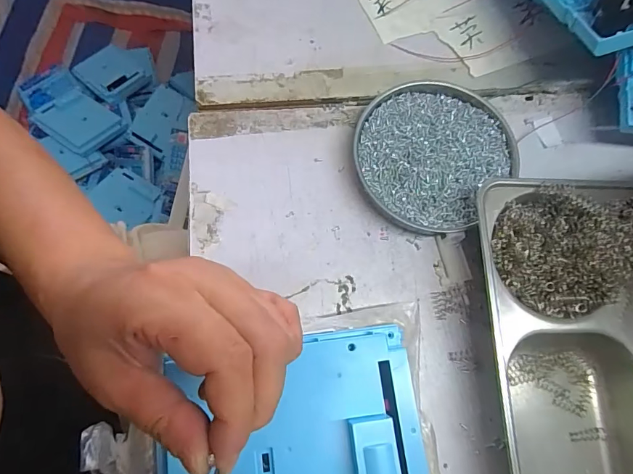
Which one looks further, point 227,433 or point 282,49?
point 282,49

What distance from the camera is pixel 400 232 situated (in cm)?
34.8

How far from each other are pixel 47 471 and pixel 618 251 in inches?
19.47

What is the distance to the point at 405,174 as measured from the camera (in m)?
0.35

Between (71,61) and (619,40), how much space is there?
1153 millimetres

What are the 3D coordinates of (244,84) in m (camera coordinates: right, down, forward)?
(-0.065, -0.137, 0.369)

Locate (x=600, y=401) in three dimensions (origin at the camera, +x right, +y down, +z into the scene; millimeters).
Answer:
(216, 125, 311)

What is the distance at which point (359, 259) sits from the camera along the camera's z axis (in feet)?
1.11

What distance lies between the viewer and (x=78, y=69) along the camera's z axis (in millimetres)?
1028

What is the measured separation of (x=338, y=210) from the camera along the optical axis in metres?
0.35

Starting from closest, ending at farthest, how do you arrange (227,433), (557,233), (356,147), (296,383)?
(227,433)
(296,383)
(557,233)
(356,147)

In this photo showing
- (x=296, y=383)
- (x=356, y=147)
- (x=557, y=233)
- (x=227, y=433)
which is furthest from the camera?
(x=356, y=147)

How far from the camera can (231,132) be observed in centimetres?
36.4

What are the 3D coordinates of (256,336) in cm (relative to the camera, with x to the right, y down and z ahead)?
(-2.4, 4.0, 16.3)

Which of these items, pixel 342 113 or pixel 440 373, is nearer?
pixel 440 373

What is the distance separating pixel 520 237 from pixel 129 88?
102.2cm

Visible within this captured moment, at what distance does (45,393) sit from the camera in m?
0.38

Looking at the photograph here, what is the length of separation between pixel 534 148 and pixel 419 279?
17.2cm

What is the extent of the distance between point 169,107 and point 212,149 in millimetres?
717

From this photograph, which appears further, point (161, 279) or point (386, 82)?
point (386, 82)

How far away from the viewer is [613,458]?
303 mm

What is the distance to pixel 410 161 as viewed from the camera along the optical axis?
0.36 metres

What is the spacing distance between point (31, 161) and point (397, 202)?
26.9 cm
